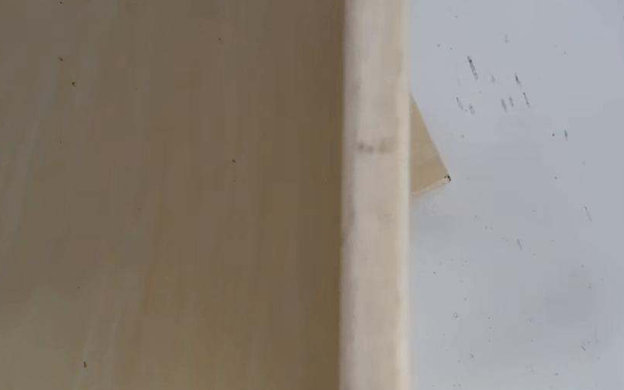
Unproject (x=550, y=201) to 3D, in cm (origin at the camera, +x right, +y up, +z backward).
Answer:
(24.4, -0.9, -53.1)

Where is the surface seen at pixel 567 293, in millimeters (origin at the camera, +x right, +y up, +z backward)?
(248, -92, -493)

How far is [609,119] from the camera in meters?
0.619

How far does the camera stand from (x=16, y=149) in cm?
26.7

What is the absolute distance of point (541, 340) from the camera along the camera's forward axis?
45.6cm

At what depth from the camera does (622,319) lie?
1.682 feet

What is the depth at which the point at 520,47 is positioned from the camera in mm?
605

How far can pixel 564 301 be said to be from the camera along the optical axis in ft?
1.597

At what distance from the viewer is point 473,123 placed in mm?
526

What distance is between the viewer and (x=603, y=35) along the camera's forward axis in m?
0.679

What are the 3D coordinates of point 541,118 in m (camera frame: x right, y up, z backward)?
(0.249, 0.074, -0.573)

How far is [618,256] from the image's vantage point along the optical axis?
54.5cm
